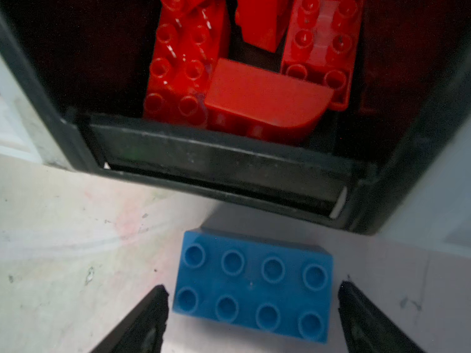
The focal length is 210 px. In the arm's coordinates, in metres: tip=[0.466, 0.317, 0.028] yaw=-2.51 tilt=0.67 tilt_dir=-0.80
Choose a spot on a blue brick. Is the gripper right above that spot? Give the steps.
Blue brick: pixel (277, 299)
Going straight down, the gripper lands at: (249, 292)
Offset right in the image ≈ 0.012 m
Offset up in the image ≈ 0.001 m
Image right, in the arm's axes = (cos(yaw), sin(yaw)) = (cos(-2.51), sin(-2.51)) = (-0.807, -0.590)
Image up, in the arm's axes = (-sin(yaw), cos(yaw)) = (0.590, -0.807)
Move = offset right × image right + offset up × image up = 0.012 × (-0.807, -0.590) + 0.001 × (0.590, -0.807) = (-0.009, -0.008) m
Target = tip + move = (0.466, 0.317) + (-0.009, -0.008) = (0.457, 0.309) m
Distance to move = √((-0.009)² + (-0.008)²) = 0.012 m
Lined up (within 0.02 m)? 0.012 < 0.02, so yes
